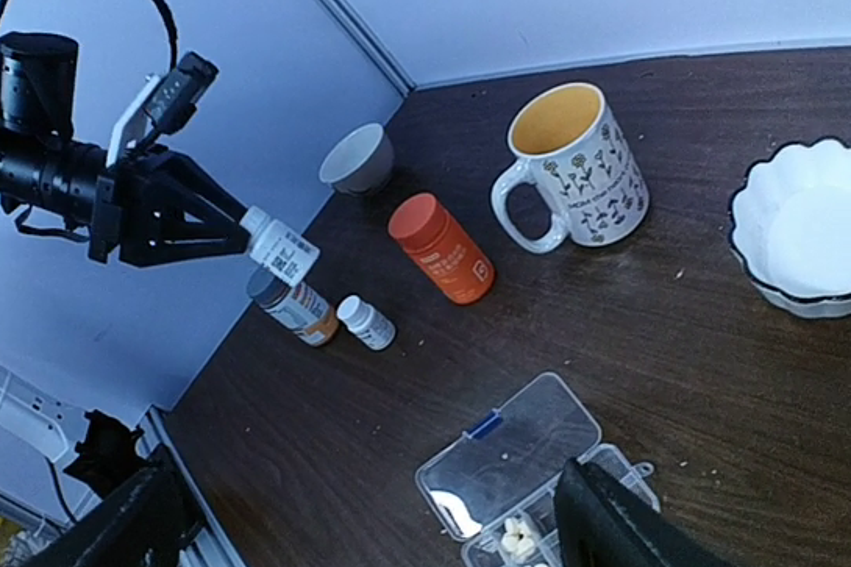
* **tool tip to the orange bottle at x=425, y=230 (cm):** 36.1
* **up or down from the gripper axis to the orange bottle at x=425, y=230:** down
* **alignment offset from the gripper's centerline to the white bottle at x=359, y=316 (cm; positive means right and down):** -0.2, 20.8
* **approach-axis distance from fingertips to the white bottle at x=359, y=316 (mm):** 371
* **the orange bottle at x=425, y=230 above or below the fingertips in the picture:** above
